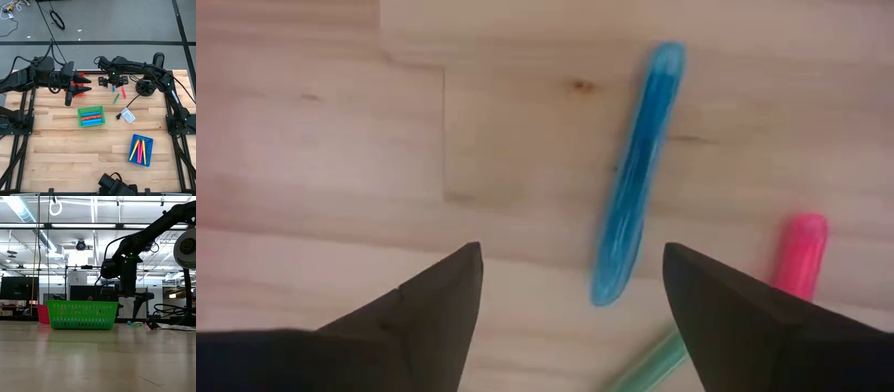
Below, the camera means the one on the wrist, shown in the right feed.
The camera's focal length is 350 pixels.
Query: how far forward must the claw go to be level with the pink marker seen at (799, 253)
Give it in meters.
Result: Around 0.010 m.
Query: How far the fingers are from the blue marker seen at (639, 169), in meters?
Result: Around 0.035 m.
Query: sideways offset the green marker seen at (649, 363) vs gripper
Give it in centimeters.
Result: 3.3 cm to the right.
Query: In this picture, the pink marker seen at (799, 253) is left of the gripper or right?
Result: Right.
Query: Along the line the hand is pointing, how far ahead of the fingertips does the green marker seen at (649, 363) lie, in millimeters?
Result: Around 14 mm.
